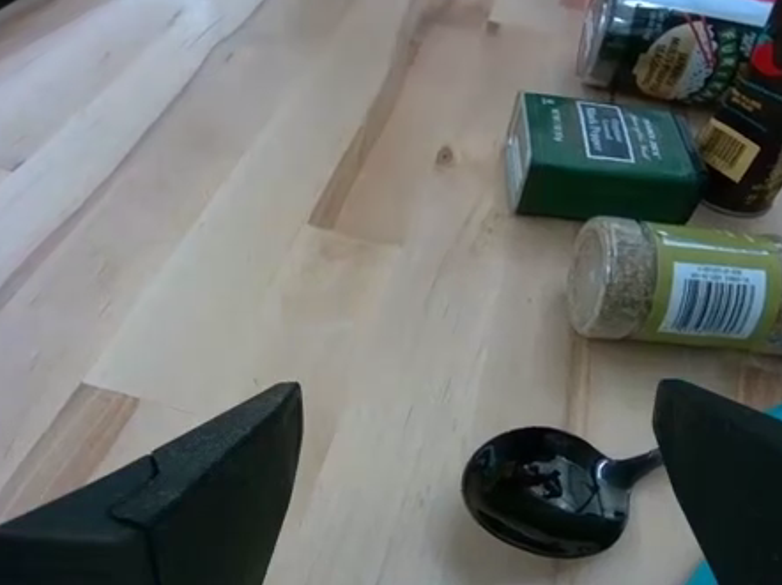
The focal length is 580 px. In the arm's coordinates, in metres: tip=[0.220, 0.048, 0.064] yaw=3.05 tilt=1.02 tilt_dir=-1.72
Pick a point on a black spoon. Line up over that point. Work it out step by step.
Black spoon: pixel (547, 490)
Going straight down, the gripper lands at: (438, 533)
Error right in the image: about 0.028 m
Error up in the image: about 0.006 m
Image right, in the arm's axes = (cos(yaw), sin(yaw)) = (cos(3.05), sin(3.05)) = (-0.996, 0.091)
Image up, in the arm's axes = (-sin(yaw), cos(yaw)) = (-0.091, -0.996)
Move = error right * image right + error up * image up = 0.028 * (-0.996, 0.091) + 0.006 * (-0.091, -0.996) = (-0.028, -0.003) m
New position = tip + move = (0.220, 0.048) + (-0.028, -0.003) = (0.192, 0.045) m
Distance to move = sqrt((-0.028)^2 + (-0.003)^2) = 0.028 m
Lined up before moving (within 0.02 m)? 0.028 >= 0.02, so no
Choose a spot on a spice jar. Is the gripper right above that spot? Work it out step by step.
Spice jar: pixel (673, 283)
Going straight down, the gripper lands at: (438, 533)
Error right in the image: about 0.077 m
Error up in the image: about 0.073 m
Image right, in the arm's axes = (cos(yaw), sin(yaw)) = (cos(3.05), sin(3.05)) = (-0.996, 0.091)
Image up, in the arm's axes = (-sin(yaw), cos(yaw)) = (-0.091, -0.996)
Move = error right * image right + error up * image up = 0.077 * (-0.996, 0.091) + 0.073 * (-0.091, -0.996) = (-0.083, -0.066) m
New position = tip + move = (0.220, 0.048) + (-0.083, -0.066) = (0.137, -0.018) m
Distance to move = sqrt((-0.083)^2 + (-0.066)^2) = 0.106 m
Lined up (within 0.02 m)? 0.106 >= 0.02, so no
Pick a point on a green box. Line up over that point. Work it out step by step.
Green box: pixel (602, 158)
Going straight down, the gripper lands at: (438, 533)
Error right in the image: about 0.069 m
Error up in the image: about 0.149 m
Image right, in the arm's axes = (cos(yaw), sin(yaw)) = (cos(3.05), sin(3.05)) = (-0.996, 0.091)
Image up, in the arm's axes = (-sin(yaw), cos(yaw)) = (-0.091, -0.996)
Move = error right * image right + error up * image up = 0.069 * (-0.996, 0.091) + 0.149 * (-0.091, -0.996) = (-0.082, -0.142) m
New position = tip + move = (0.220, 0.048) + (-0.082, -0.142) = (0.138, -0.094) m
Distance to move = sqrt((-0.082)^2 + (-0.142)^2) = 0.164 m
Lined up before moving (within 0.02 m)? 0.164 >= 0.02, so no
